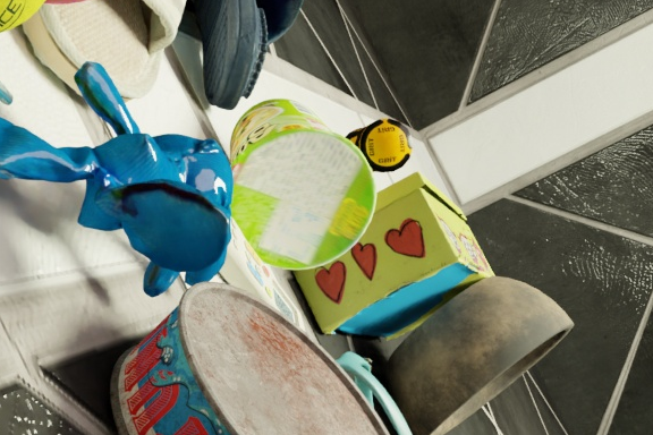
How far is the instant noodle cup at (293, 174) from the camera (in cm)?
70.7
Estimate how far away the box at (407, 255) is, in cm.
84.3
